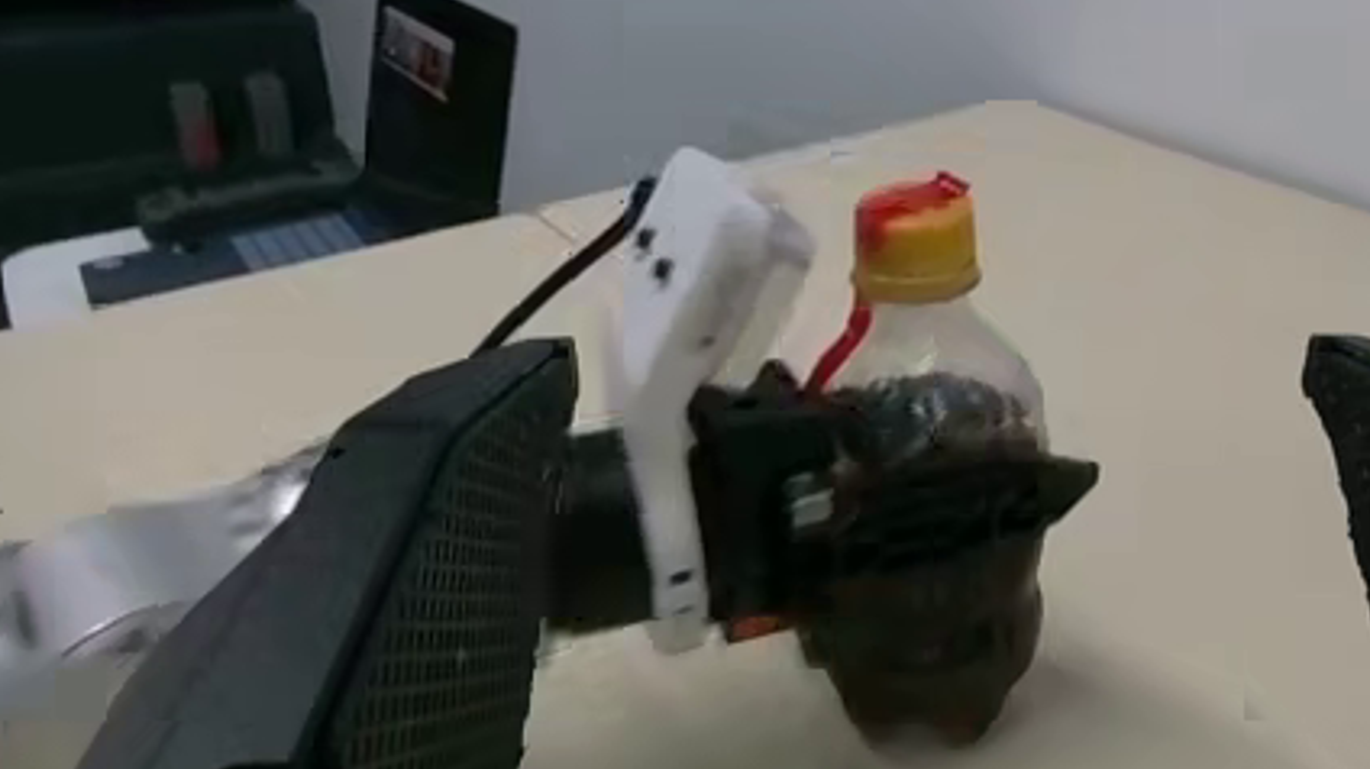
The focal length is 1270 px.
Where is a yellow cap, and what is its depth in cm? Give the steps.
Position in the image: (912, 231)
Edge pixels: (916, 182), (916, 302)
Apparent size = 302 - 182 = 120 px
Actual size ≈ 3.2 cm
Depth = focal length · actual size / apparent size = 1270 · 3.2 / 120 = 33.9 cm
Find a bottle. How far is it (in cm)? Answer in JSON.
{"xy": [928, 651], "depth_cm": 32.6}
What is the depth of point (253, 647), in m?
0.062
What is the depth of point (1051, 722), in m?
0.373
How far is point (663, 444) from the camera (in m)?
0.285
